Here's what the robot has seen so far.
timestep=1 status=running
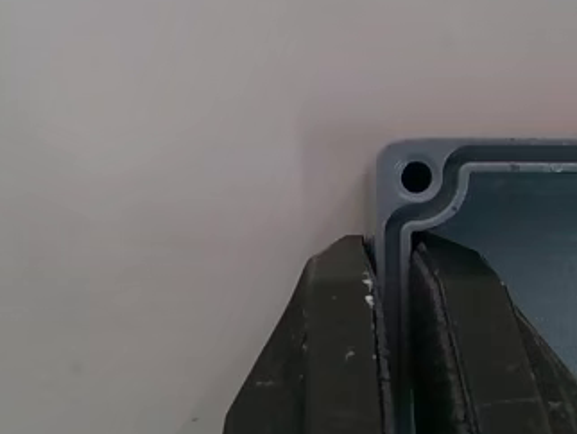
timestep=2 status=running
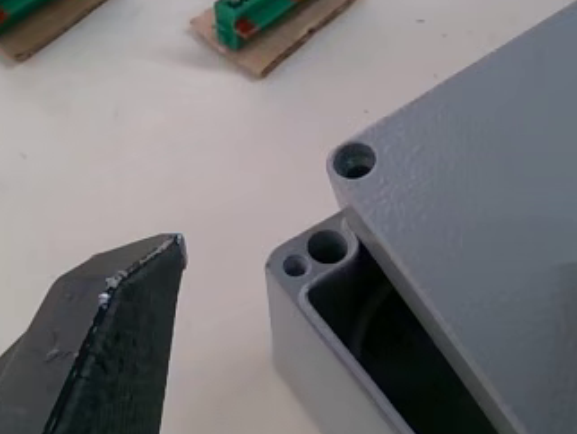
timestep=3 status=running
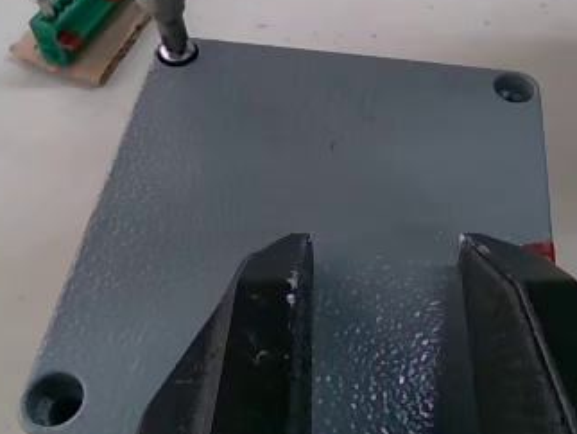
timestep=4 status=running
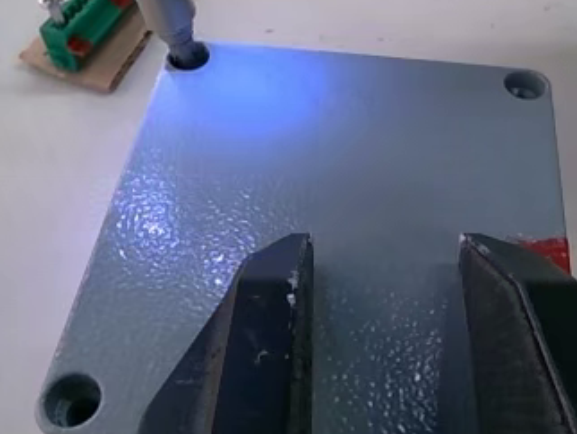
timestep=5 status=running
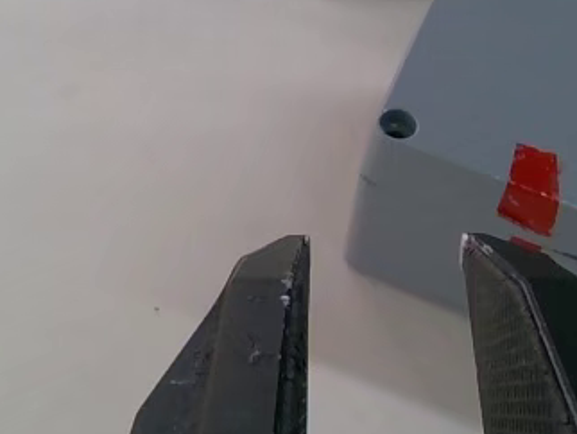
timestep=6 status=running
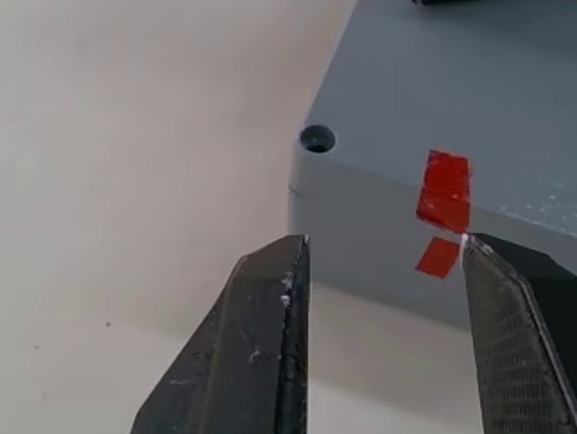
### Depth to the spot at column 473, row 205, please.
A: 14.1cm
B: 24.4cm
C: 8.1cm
A

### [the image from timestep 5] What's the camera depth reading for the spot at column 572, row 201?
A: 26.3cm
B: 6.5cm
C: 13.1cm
C

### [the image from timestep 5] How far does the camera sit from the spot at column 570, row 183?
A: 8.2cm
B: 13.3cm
B

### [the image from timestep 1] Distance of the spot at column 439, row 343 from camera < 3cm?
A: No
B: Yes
A

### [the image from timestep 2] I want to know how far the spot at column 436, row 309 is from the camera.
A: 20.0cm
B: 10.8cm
B

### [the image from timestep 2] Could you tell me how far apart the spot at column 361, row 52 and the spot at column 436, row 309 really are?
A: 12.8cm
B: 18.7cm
A

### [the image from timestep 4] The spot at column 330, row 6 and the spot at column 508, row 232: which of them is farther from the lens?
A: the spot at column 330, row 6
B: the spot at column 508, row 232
A

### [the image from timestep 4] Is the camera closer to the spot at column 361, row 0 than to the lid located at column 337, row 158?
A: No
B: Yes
A

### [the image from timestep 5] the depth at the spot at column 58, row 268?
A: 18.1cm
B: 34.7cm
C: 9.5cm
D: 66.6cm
A

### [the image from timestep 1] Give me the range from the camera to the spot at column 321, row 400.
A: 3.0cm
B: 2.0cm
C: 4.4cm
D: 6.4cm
D

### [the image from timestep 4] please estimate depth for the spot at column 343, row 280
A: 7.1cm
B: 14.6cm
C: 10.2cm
C

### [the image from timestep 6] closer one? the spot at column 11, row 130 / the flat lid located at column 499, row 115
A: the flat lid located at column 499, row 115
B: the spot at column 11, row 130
A

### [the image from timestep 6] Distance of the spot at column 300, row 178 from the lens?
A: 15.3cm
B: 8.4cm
A

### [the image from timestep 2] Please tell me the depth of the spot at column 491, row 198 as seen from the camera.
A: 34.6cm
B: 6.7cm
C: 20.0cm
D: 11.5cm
D

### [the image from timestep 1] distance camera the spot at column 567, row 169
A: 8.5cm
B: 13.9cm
A

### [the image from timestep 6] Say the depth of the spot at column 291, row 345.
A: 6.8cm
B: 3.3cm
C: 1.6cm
A

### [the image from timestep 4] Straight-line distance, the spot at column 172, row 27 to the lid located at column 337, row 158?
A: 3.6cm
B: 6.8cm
A

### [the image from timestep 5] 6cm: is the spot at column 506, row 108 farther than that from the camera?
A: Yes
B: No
A

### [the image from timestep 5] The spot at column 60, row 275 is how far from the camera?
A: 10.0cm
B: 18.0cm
B

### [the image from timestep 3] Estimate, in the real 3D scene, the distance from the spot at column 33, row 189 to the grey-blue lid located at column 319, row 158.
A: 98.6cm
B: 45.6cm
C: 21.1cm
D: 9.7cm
D

